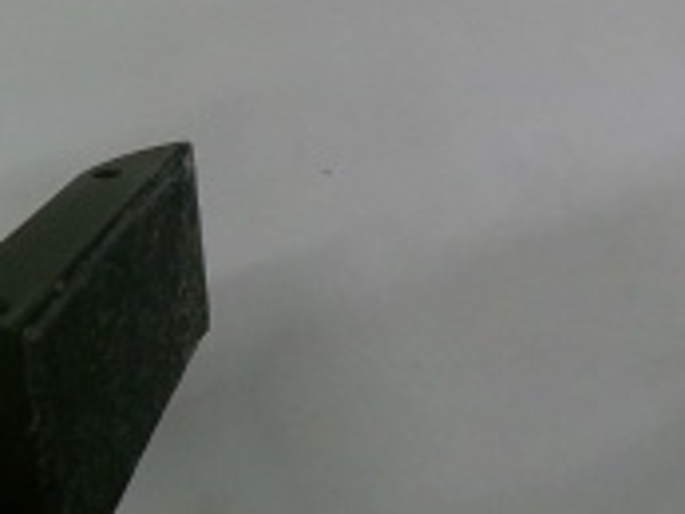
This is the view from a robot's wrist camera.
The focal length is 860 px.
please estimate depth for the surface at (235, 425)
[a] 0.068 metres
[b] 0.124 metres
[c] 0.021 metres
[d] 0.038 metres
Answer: [b]
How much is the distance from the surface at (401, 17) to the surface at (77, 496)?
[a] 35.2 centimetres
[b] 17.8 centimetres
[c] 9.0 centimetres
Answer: [c]
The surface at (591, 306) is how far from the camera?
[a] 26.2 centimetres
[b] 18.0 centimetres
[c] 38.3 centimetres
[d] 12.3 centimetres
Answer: [d]
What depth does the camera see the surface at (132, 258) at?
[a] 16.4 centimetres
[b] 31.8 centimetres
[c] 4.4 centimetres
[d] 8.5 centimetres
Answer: [d]
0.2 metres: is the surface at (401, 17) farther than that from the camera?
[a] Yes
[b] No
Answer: [b]
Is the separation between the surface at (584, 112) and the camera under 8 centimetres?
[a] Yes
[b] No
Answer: [b]
